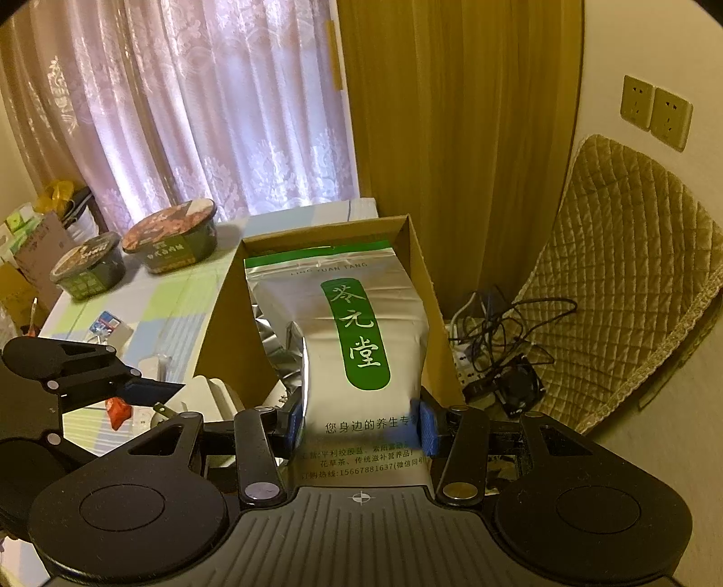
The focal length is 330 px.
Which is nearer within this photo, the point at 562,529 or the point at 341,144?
the point at 562,529

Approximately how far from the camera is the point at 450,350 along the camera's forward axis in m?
0.25

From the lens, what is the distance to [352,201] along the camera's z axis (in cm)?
68.0

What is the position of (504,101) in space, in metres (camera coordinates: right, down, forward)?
(0.287, -0.422, 0.537)

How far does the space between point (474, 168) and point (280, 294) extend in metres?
0.66

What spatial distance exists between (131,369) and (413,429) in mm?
179

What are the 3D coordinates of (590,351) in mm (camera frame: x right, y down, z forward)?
(447, 77, 545)

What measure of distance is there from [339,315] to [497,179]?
0.70m

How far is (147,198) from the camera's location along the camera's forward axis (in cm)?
136.4

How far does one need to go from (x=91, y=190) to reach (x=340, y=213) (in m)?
1.54

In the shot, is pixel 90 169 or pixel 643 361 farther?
pixel 90 169

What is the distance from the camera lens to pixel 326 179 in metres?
1.49

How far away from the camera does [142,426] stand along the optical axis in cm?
35.3

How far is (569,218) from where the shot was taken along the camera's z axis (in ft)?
1.93

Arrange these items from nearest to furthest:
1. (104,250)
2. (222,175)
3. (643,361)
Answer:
(643,361), (104,250), (222,175)

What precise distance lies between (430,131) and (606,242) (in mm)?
399

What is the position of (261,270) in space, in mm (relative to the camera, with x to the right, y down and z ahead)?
(-45, -19, 148)

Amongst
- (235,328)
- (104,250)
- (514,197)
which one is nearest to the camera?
(235,328)

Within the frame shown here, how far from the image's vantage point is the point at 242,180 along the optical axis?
58.12 inches

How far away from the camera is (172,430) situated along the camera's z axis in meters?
0.08

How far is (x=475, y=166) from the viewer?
0.65m

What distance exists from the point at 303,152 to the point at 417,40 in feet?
3.39

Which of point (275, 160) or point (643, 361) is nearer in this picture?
point (643, 361)
